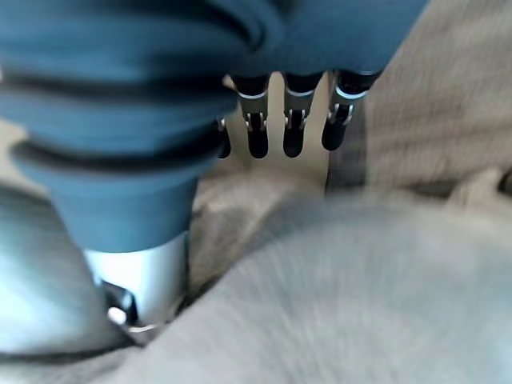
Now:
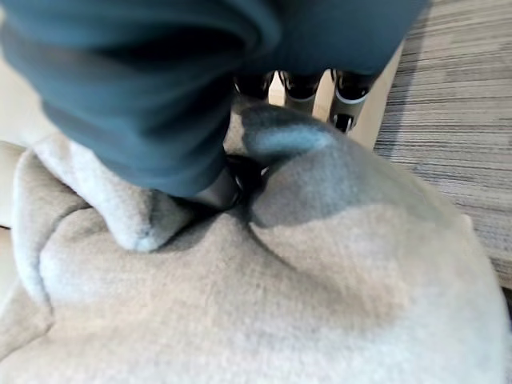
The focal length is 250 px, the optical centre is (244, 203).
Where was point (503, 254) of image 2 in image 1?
out of view
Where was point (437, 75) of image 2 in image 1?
out of view
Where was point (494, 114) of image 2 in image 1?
out of view
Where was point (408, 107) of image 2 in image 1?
out of view
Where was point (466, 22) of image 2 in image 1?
out of view
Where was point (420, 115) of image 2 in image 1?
out of view
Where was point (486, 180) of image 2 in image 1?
out of view
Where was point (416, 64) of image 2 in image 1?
out of view
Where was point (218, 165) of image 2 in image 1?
moved
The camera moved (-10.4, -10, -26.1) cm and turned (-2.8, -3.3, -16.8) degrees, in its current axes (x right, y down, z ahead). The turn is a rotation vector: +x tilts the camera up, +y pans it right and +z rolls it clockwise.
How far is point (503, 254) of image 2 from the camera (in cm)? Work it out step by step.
In image 1: out of view, so can't triangulate
Depth ≈ 45.7 cm
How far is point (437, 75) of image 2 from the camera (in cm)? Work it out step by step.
In image 1: out of view, so can't triangulate
Depth ≈ 59.2 cm
